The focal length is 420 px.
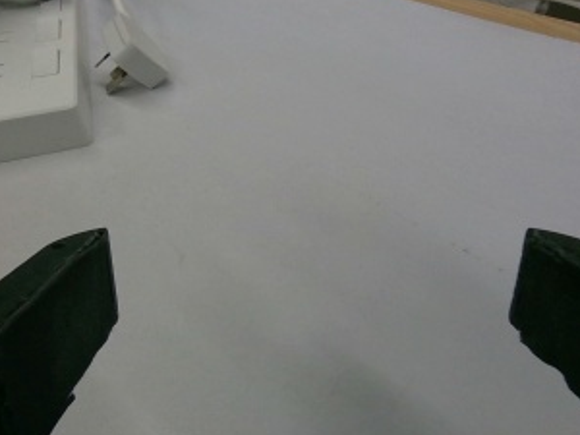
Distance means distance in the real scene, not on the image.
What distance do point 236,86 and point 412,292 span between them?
0.169 m

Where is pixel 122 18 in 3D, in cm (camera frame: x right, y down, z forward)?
(-9.8, -11.7, 24.0)

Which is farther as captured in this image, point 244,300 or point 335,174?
point 335,174

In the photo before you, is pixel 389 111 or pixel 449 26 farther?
pixel 449 26

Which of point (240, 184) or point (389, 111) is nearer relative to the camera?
point (240, 184)

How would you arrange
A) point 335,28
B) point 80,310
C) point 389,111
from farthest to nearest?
point 335,28 > point 389,111 > point 80,310

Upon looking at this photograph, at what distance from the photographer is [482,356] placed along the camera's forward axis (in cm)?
14.6

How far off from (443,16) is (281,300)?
0.955ft

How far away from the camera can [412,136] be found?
0.230 m

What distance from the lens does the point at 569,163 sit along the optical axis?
0.711 ft

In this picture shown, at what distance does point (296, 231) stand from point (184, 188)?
0.059 m

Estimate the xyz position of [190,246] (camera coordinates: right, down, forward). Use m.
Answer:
(-0.042, 0.012, 0.176)

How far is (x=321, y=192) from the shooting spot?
0.199m

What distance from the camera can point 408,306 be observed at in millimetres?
159

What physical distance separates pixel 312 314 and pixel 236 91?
15.7 centimetres

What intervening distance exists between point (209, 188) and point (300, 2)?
232mm

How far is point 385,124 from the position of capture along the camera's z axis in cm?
23.6

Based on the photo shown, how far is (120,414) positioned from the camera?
0.129 meters

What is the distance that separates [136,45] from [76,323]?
7.93 inches

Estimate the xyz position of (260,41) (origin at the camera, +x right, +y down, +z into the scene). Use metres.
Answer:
(-0.022, -0.128, 0.303)

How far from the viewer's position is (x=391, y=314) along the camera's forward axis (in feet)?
0.513

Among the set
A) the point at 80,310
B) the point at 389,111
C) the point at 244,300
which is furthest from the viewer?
the point at 389,111

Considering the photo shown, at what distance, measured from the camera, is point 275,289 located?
0.163 metres
